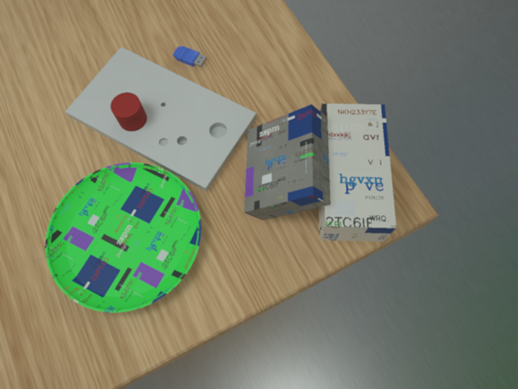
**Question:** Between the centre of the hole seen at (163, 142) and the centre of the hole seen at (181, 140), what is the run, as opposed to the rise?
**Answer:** 0.019 m

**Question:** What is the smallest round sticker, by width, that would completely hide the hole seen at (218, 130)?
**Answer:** 0.018 m

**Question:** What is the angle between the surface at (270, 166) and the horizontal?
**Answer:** 39 deg

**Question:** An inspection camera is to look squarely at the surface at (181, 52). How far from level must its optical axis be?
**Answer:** 87 deg

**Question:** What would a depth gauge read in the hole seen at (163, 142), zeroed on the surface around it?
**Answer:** 0.004 m

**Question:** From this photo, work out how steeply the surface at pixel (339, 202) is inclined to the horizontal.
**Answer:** 0 deg

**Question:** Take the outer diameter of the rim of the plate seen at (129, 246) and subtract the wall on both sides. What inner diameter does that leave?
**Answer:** 0.139 m

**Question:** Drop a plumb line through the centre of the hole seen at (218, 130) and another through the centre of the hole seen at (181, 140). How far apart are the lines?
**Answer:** 0.038 m

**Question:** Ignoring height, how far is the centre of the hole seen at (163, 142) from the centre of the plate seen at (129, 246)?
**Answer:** 0.101 m

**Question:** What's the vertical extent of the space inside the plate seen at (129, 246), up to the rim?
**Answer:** 0.010 m

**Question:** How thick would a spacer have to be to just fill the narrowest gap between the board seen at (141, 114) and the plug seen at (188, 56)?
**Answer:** 0.020 m

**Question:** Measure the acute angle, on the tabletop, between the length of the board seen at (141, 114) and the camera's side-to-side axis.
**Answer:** 30 deg

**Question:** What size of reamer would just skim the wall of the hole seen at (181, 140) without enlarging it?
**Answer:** 0.011 m

